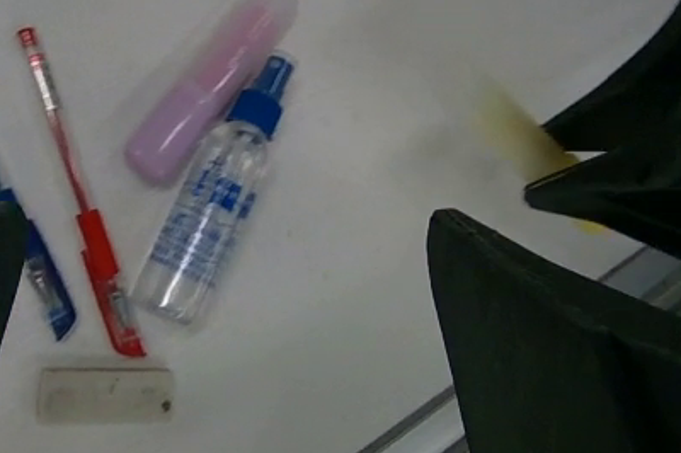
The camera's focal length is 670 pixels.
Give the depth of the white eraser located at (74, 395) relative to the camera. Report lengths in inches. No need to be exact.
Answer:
It's 10 inches away.
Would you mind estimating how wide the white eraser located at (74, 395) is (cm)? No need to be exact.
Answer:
Just about 2 centimeters.
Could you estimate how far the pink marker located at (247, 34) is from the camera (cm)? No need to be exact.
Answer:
The depth is 31 centimeters.
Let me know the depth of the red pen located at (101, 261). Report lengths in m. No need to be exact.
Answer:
The camera is 0.28 meters from the red pen located at (101, 261).
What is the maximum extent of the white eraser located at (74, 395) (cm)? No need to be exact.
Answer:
I'd put the white eraser located at (74, 395) at 5 centimeters.
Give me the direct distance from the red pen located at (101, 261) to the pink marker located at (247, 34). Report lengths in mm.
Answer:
Around 122 millimeters, point to point.
